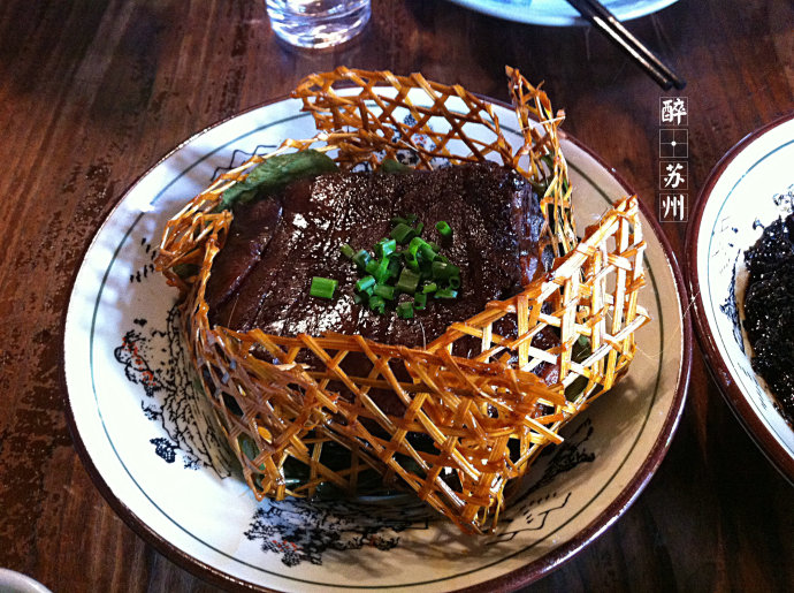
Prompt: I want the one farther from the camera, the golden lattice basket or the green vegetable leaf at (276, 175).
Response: The green vegetable leaf.

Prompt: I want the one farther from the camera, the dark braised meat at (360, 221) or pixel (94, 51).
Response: Pixel (94, 51).

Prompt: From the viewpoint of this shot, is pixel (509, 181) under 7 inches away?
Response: No.

